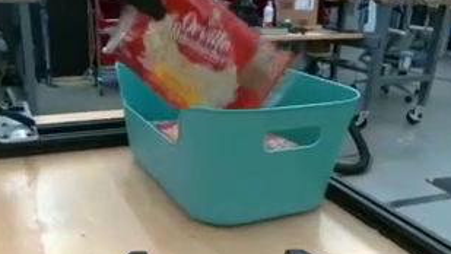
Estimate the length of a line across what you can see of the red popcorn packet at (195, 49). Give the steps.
True span ≈ 10.0 cm
Edges: (162, 95), (226, 9)
Apparent span = √((226 − 162)² + (95 − 9)²) = 107 px
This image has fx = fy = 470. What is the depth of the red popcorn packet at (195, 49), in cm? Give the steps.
Depth = focal length × true span / apparent span = 470 × 10.0 / 107 = 43.9 cm
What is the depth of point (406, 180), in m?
2.71
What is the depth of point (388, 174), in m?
2.80
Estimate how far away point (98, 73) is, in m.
4.09
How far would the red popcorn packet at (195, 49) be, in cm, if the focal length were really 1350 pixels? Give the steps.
Depth = focal length × true span / apparent span = 1350 × 10.0 / 107 = 126.2 cm
